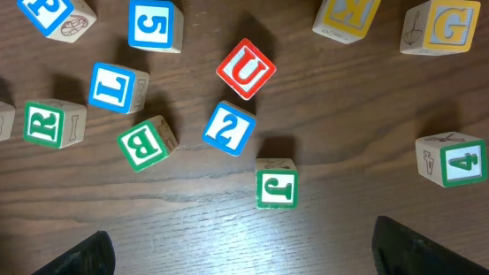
Query: How much should the end effector move right or left, up or down, and forward or back to get to the cube located at (351,2)?
Result: 7.4 cm right, 7.8 cm up, 13.0 cm forward.
Query: How far off are the gripper fingertips from the block located at (451,152)?
Result: About 18.4 cm.
